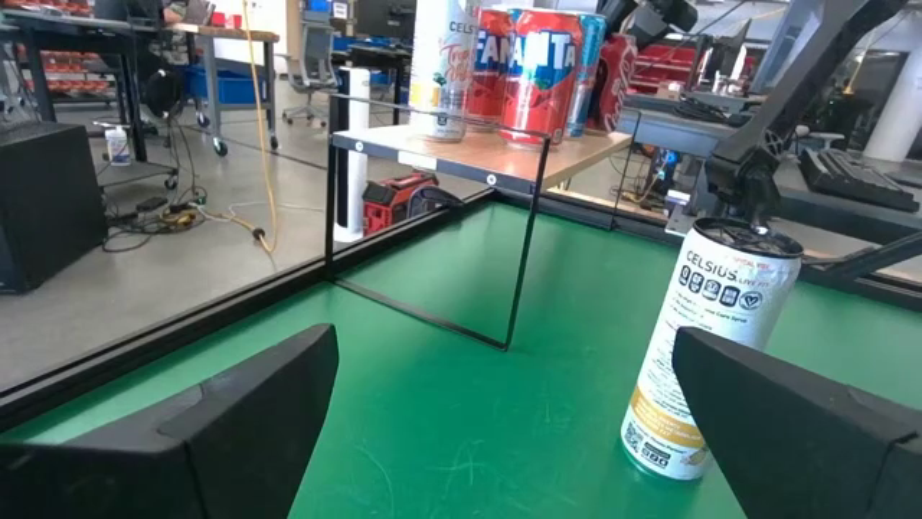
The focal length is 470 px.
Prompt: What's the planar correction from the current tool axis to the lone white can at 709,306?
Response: Shift 115 mm to the right and 47 mm down.

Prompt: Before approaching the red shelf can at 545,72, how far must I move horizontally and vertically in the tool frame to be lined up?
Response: The sideways and vertical offset from the gripper's axis to the red shelf can at 545,72 is 63 mm to the right and 75 mm up.

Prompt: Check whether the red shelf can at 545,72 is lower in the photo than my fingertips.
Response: No.

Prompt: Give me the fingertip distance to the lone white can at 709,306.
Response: Looks like 174 mm.

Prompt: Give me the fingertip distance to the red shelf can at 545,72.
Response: Looks like 384 mm.

